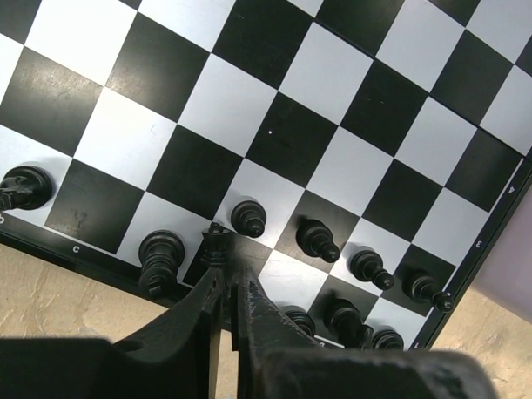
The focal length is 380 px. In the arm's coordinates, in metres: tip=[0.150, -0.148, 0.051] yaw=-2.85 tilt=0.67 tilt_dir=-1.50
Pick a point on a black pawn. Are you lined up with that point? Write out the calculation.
Black pawn: pixel (315, 240)
Where the gripper would land if lowered straight down: (227, 258)
Error right in the image ≈ 0.040 m
Error up in the image ≈ 0.009 m
Image right, in the arm's axes = (cos(yaw), sin(yaw)) = (cos(-2.85), sin(-2.85)) = (-0.958, -0.287)
Image up, in the arm's axes = (-sin(yaw), cos(yaw)) = (0.287, -0.958)
Move = error right * image right + error up * image up = 0.040 * (-0.958, -0.287) + 0.009 * (0.287, -0.958) = (-0.036, -0.020) m
New position = tip + move = (0.150, -0.148) + (-0.036, -0.020) = (0.114, -0.168) m
Distance to move = sqrt((-0.036)^2 + (-0.020)^2) = 0.041 m
Lined up (within 0.02 m)? 0.041 >= 0.02, so no
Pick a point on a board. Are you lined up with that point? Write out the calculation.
Board: pixel (366, 113)
Where the gripper would land if lowered straight down: (227, 258)
Error right in the image ≈ 0.063 m
Error up in the image ≈ 0.065 m
Image right, in the arm's axes = (cos(yaw), sin(yaw)) = (cos(-2.85), sin(-2.85)) = (-0.958, -0.287)
Image up, in the arm's axes = (-sin(yaw), cos(yaw)) = (0.287, -0.958)
Move = error right * image right + error up * image up = 0.063 * (-0.958, -0.287) + 0.065 * (0.287, -0.958) = (-0.042, -0.080) m
New position = tip + move = (0.150, -0.148) + (-0.042, -0.080) = (0.108, -0.228) m
Distance to move = sqrt((-0.042)^2 + (-0.080)^2) = 0.090 m
Lined up (within 0.02 m)? 0.090 >= 0.02, so no
